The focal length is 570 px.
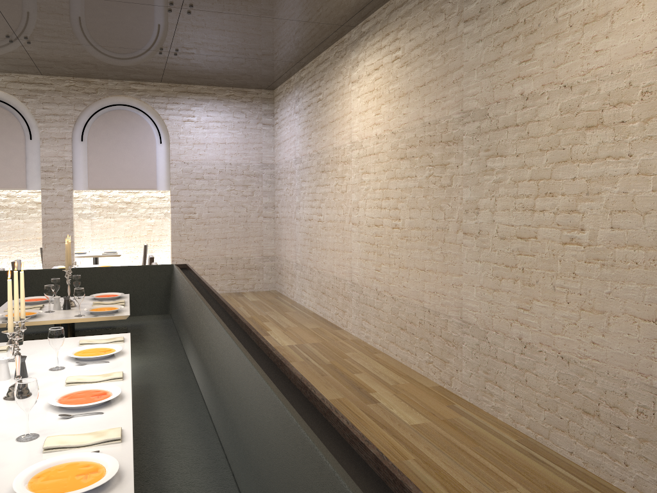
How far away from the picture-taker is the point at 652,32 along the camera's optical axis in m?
3.08

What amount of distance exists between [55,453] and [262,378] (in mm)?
800

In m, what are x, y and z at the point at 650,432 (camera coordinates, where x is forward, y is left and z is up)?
(3.13, -1.77, -1.15)

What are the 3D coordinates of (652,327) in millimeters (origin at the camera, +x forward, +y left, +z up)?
(3109, -1770, -574)

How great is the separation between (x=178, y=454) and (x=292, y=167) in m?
7.28

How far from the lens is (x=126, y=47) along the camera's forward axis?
26.0ft

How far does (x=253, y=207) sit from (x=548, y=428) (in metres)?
7.75

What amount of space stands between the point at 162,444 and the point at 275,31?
555 cm

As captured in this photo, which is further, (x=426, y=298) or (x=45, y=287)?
(x=426, y=298)

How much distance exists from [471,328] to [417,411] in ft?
2.67

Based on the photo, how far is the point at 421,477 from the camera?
349cm

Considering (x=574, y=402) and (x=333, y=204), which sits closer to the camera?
(x=574, y=402)

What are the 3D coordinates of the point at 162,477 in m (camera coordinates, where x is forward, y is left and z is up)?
(2.57, 0.75, -1.15)

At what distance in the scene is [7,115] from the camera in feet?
31.2

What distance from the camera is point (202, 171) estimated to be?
1052 centimetres

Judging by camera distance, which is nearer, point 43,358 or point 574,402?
point 43,358

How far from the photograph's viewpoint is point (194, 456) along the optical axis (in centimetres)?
278

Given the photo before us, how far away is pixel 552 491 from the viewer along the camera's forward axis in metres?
3.31

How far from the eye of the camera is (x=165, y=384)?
3890 mm

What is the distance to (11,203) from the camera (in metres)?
10.8

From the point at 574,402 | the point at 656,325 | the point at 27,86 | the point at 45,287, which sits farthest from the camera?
the point at 27,86

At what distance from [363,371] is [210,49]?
16.4 feet

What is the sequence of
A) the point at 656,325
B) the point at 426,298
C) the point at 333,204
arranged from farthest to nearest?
the point at 333,204
the point at 426,298
the point at 656,325
